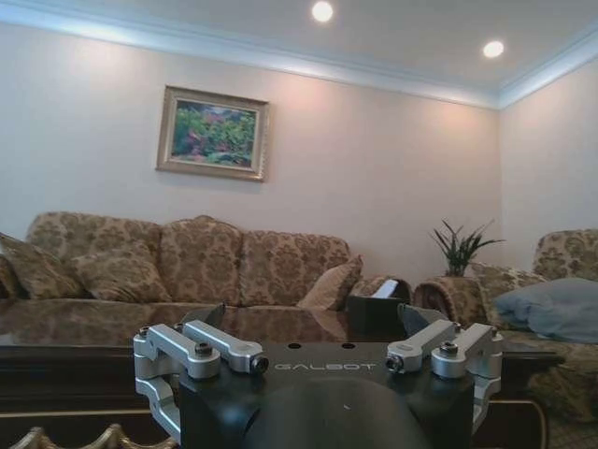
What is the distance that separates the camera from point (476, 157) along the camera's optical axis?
10.816 feet

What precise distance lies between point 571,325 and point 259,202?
2.037 metres

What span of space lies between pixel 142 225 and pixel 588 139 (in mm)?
3140

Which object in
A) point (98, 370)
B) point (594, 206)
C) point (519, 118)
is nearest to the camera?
point (98, 370)

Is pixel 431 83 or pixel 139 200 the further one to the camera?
pixel 431 83

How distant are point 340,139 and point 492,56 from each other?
1424 millimetres

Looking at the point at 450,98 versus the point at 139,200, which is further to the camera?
the point at 450,98

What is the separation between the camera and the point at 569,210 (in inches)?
104.90

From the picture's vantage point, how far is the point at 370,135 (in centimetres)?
307.9

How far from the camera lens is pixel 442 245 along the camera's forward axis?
3069mm

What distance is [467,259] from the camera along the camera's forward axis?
107.97 inches

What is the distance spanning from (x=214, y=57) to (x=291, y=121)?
30.67 inches

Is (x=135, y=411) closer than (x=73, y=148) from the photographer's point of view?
Yes

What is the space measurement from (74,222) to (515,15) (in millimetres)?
3242

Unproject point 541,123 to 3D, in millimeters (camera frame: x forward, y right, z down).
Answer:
(2981, 2039, -851)

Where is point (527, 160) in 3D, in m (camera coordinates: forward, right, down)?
(3.072, 1.980, -0.567)

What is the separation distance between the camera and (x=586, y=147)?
2593 mm

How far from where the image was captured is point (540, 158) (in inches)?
116.26

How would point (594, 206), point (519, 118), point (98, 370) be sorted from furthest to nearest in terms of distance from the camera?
point (519, 118), point (594, 206), point (98, 370)

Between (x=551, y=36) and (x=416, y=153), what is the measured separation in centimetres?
126.3

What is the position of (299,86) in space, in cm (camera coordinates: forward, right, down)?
(299.0, 4.4, -115.3)

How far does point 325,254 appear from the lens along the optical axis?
8.214 feet

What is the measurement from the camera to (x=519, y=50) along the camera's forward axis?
2.876m
